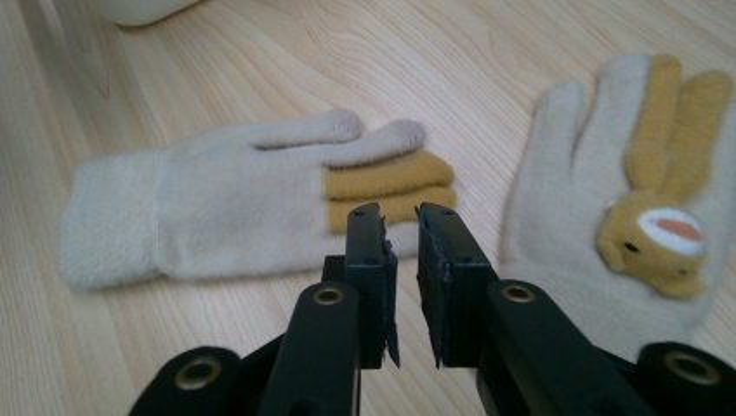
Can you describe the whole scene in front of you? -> Two pale knit gloves with mustard-coloured fingers lie on a light wood-grain surface, and the one on the right has a brown animal face on it. My black gripper jaws reach in from the bottom of the view, and part of a pale object shows at the top left.
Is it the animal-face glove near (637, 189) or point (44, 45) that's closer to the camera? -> the animal-face glove near (637, 189)
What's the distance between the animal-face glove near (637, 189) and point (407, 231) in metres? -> 0.111 m
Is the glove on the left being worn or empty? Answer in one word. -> Empty
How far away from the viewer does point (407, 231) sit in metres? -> 0.192 m
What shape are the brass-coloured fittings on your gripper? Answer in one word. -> Round
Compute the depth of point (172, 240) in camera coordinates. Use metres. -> 0.176 m
